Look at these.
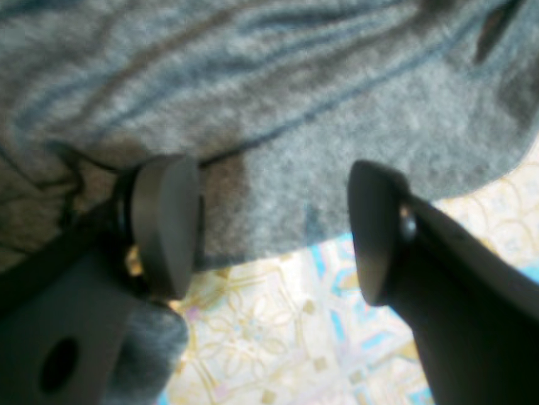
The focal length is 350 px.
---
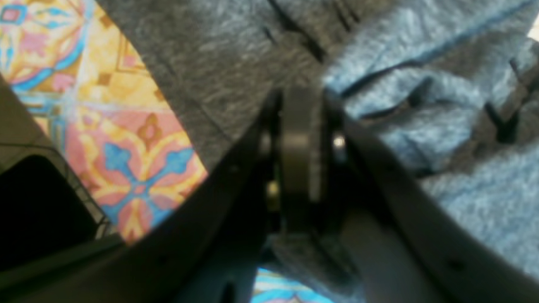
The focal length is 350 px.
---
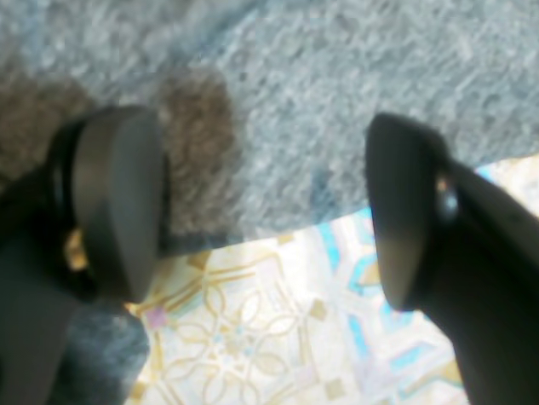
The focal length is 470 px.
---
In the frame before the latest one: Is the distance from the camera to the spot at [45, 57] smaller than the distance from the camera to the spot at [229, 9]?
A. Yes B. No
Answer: B
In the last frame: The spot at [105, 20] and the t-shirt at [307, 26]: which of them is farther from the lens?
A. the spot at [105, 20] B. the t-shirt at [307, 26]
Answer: B
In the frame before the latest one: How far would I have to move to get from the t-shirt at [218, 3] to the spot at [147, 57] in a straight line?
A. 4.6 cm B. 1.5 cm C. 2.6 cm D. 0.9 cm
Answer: A
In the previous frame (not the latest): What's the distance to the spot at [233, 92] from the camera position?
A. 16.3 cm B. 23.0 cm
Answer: A
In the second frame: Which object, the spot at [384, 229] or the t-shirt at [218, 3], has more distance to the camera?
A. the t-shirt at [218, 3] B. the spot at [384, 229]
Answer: A
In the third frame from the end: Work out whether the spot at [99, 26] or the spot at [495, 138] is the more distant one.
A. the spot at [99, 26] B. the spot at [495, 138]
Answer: B
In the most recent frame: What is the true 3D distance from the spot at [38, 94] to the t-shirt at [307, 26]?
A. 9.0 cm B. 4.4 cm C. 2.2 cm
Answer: A
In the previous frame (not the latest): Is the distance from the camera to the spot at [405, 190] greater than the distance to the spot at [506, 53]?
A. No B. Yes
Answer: A
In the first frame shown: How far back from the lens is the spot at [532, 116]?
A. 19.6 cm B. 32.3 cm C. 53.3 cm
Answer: A
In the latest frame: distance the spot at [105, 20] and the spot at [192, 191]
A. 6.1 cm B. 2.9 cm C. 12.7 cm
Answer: A
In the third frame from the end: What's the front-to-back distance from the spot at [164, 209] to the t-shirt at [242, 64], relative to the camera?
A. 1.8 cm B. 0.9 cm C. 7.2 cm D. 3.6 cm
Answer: C
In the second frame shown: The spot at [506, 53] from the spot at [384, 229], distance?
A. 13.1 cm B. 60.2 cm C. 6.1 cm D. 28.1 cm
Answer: A
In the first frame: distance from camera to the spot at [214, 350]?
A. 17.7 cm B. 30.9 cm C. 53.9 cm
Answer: A
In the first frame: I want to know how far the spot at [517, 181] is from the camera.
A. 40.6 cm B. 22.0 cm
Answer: B
